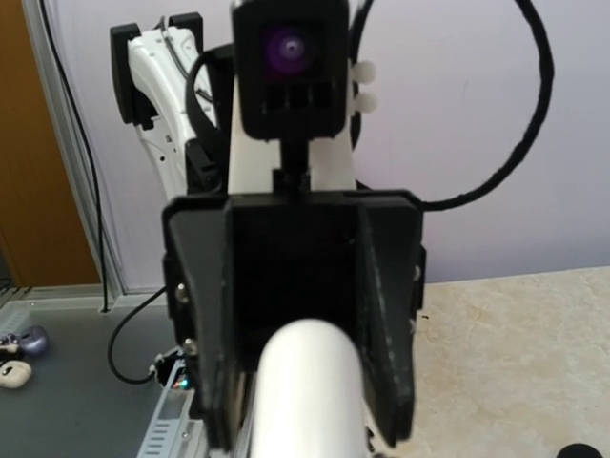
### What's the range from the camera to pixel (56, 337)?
Close to 0.746 m.

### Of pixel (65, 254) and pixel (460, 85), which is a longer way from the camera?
That would be pixel (65, 254).

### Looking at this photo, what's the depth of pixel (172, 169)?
Somewhere near 0.506 m.

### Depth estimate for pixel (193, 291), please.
Around 0.135 m.

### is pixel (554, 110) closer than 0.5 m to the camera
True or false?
False

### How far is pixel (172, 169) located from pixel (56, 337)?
It's about 0.433 m.

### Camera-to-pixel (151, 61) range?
Estimated at 0.404 m.

